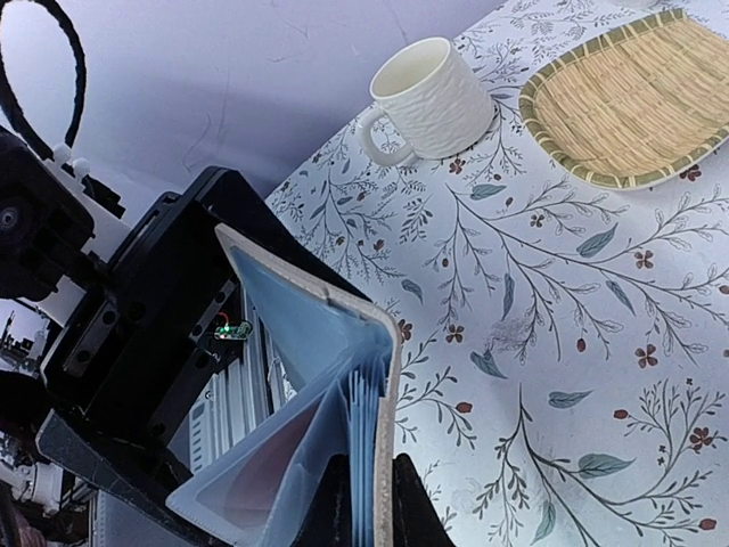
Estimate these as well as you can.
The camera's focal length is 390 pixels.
How far is the spot at pixel (501, 264) away from the spot at pixel (505, 362)?
(1) 106 mm
(2) 73 mm
(3) 152 mm
2

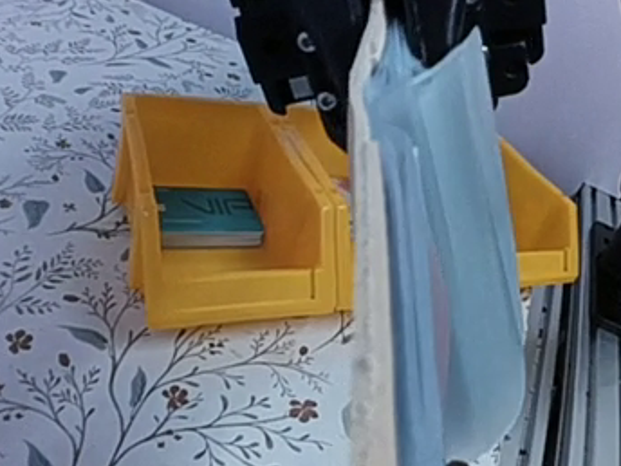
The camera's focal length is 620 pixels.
How far is the spot at pixel (15, 306) away from the spot at pixel (237, 237)?
(1) 101 mm
(2) 275 mm
(3) 166 mm
(4) 61 mm
3

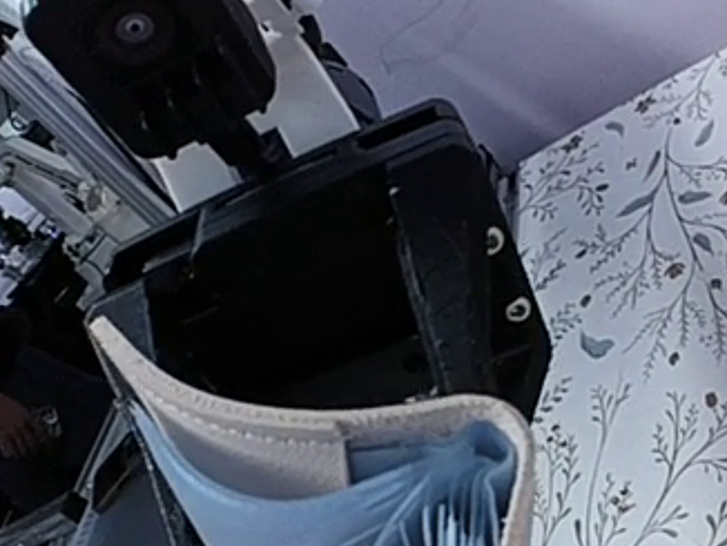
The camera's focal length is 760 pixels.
How far is the spot at pixel (721, 313) away from the spot at pixel (625, 495)?
(1) 194 mm
(2) 103 mm
2

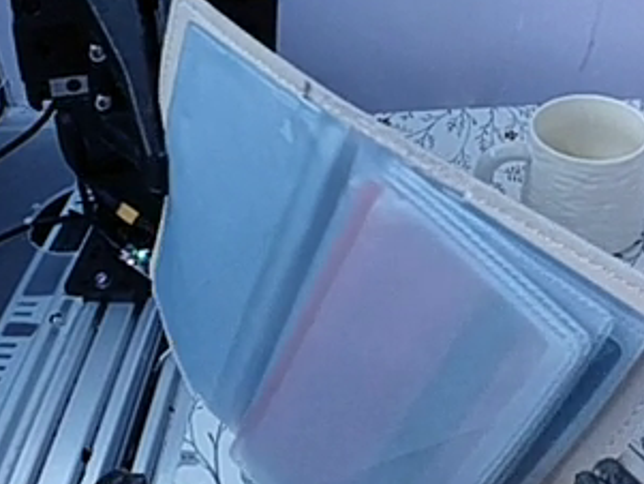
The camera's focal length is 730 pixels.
How far is the spot at pixel (565, 303) away from the spot at pixel (354, 71)?
(1) 2282 mm
(2) 660 mm
(3) 1227 mm
2

